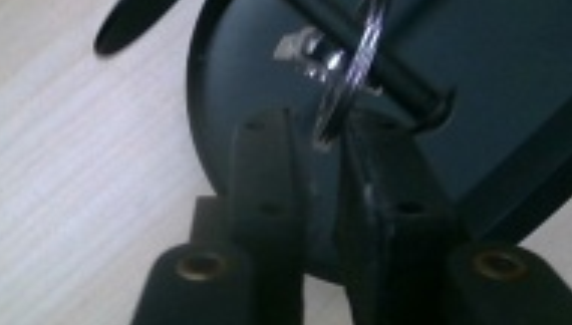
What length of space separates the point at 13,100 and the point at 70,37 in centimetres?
3.6

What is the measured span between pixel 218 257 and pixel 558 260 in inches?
9.41

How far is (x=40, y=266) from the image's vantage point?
27.5 centimetres

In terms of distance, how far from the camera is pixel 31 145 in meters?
0.271

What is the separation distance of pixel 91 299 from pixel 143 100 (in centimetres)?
8.7

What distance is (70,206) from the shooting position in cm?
27.3

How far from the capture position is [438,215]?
0.263 ft

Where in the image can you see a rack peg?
(323,22)

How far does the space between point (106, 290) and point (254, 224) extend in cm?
21.3

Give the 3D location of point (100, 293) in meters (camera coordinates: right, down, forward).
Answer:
(-0.079, 0.055, 0.277)

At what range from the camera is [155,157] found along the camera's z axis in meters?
0.272

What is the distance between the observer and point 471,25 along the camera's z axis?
0.890 feet

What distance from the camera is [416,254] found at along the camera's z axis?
80 mm

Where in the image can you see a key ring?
(359, 61)

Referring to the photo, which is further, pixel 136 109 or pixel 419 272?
pixel 136 109

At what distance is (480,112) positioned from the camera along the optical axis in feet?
0.900

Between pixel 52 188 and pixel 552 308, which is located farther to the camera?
pixel 52 188

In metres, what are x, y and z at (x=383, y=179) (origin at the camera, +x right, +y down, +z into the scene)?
(0.013, 0.002, 0.088)
